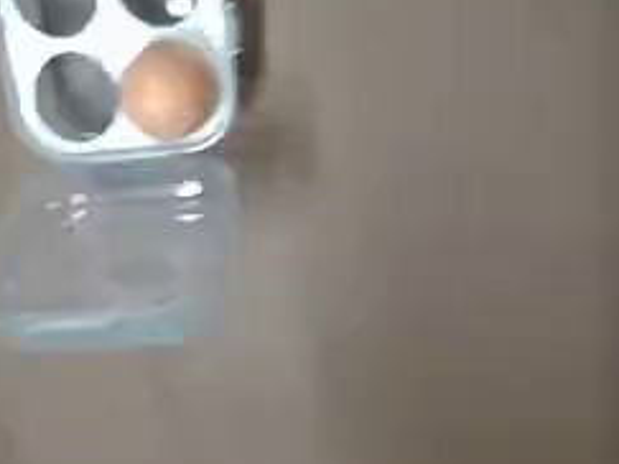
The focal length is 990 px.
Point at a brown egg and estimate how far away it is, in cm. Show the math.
Location: (171, 82)
Edges: (137, 124), (207, 54)
Apparent size = √((207 - 137)² + (124 - 54)²) = 99 px
Physical size ≈ 4.2 cm
Depth = focal length × physical size / apparent size = 990 × 4.2 / 99 = 42.0 cm
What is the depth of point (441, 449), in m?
0.525
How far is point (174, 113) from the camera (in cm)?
41.7
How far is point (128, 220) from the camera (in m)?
0.434
